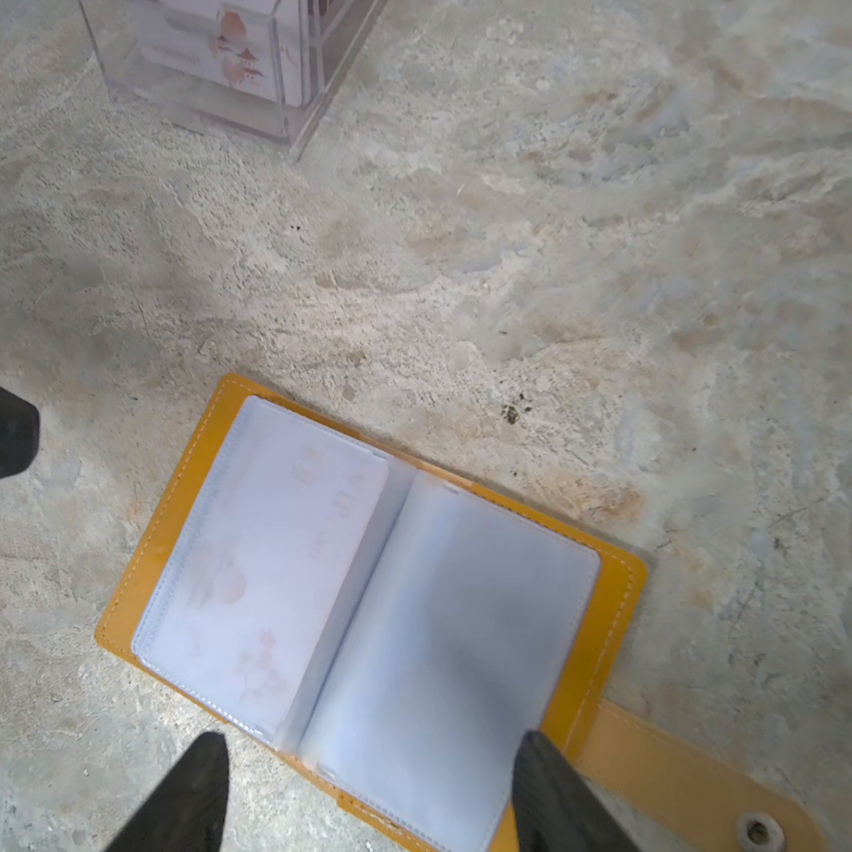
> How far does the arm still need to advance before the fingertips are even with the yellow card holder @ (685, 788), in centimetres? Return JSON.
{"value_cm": 2.5}
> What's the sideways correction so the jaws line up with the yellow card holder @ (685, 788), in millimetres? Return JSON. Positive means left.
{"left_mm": -89}
